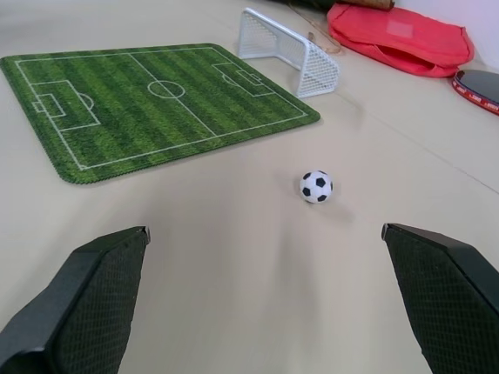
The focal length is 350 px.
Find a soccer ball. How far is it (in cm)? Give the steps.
Location: (315, 186)
Edges: (300, 187), (333, 187)
Span in the image = 333 - 300 = 33 px
True span: about 2.3 cm
Depth = focal length * true span / span in the image = 350 * 2.3 / 33 = 24.4 cm
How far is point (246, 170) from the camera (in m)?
0.255
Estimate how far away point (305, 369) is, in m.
0.153
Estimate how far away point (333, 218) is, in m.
0.229
